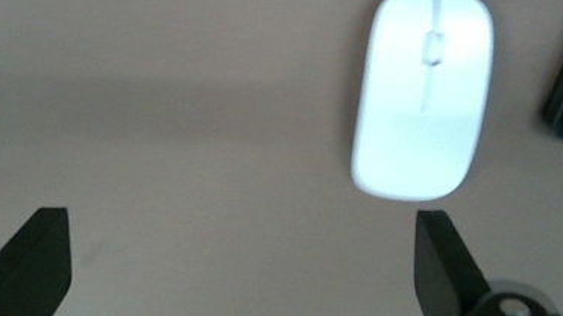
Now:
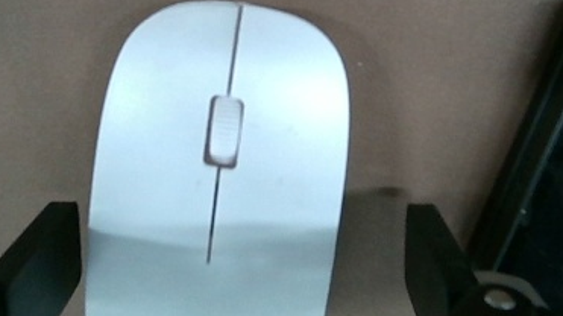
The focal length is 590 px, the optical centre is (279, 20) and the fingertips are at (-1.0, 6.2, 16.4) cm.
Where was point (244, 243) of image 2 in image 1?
[440, 102]
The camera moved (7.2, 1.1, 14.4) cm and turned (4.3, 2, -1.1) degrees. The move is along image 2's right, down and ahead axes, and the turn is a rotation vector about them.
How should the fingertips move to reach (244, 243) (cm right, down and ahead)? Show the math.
Same point in image 1: (440, 102)
Lens distortion: small
With the camera's turn undone = (440, 102) rotated by (-4.3, -2, 1.1) degrees = (418, 150)
Shift in x = 418 - 244 = 174 px
Pixels from centre = 418 - 279 = 139 px
Depth = (focal length * move right - pixels from centre * move ahead) / shift = (590 * 7.2 - 139 * 14.4) / 174 = (4248 - 2001.6) / 174 = 2246.4 / 174 = 12.9 cm
Right of the camera = (x - centre x) * depth / focal length = (244 - 279) * 12.9 / 590 = -0.8 cm
Down from the camera = (y - centre y) * depth / focal length = (243 - 20) * 12.9 / 590 = 4.9 cm
From the fingertips = (right, down, depth) - fingertips = (-0.8, 4.9, 12.9) - (-1.0, 6.2, 16.4) = (0.2, -1.3, -3.5) cm
Would the fingertips close on that exact spot? maybe
